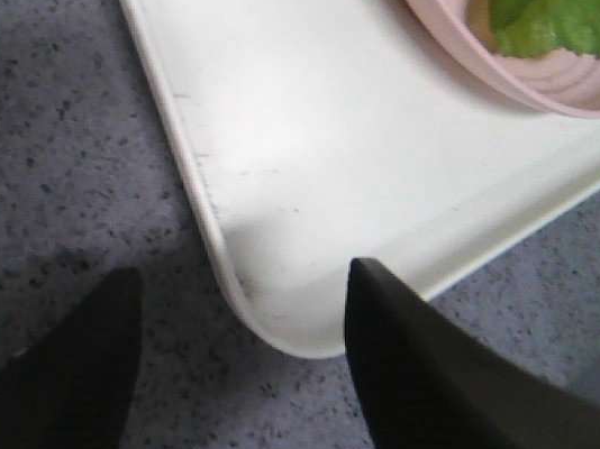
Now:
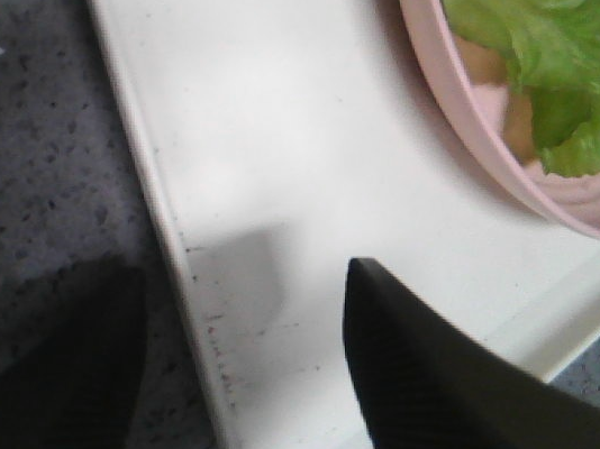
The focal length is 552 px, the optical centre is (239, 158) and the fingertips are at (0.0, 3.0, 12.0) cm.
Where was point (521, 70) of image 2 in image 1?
out of view
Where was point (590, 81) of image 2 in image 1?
out of view
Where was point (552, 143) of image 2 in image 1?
[504, 23]
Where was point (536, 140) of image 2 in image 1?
[492, 24]
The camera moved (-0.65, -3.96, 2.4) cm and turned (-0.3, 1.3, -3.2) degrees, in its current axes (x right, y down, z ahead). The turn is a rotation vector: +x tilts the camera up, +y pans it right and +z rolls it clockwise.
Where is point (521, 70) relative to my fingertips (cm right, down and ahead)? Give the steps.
Match in image 1: out of view, so can't triangulate
Depth by eye ~ 16.3 cm
Right of the camera = (x - centre x) * depth / focal length = (521 - 239) * 16.3 / 552 = 8.3 cm
Down from the camera = (y - centre y) * depth / focal length = (70 - 158) * 16.3 / 552 = -2.6 cm
Offset = (right, down, depth) - fingertips = (8.3, -2.6, 16.3) - (0.0, 3.0, 12.0) = (8.3, -5.6, 4.3) cm
Between the fingers? no
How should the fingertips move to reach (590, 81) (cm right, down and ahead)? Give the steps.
Match in image 1: out of view, so can't triangulate
Depth by eye ~ 18.2 cm
Right of the camera = (x - centre x) * depth / focal length = (590 - 239) * 18.2 / 552 = 11.6 cm
Down from the camera = (y - centre y) * depth / focal length = (81 - 158) * 18.2 / 552 = -2.5 cm
Offset = (right, down, depth) - fingertips = (11.6, -2.5, 18.2) - (0.0, 3.0, 12.0) = (11.6, -5.5, 6.2) cm
Between the fingers? no
